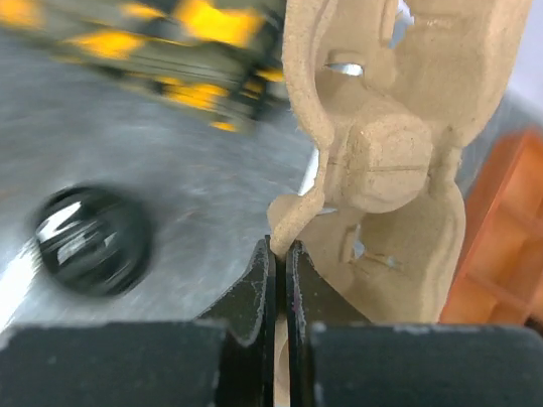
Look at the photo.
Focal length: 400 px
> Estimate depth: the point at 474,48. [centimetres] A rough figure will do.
Roughly 12 centimetres from the viewpoint.
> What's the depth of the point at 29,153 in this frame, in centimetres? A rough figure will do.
The depth is 38 centimetres.
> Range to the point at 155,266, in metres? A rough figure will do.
Its depth is about 0.39 metres.
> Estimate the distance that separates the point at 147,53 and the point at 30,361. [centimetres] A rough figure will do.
Roughly 37 centimetres in a straight line.
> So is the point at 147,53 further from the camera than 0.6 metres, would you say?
no
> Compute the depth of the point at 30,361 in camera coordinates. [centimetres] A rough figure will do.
That's 3 centimetres.
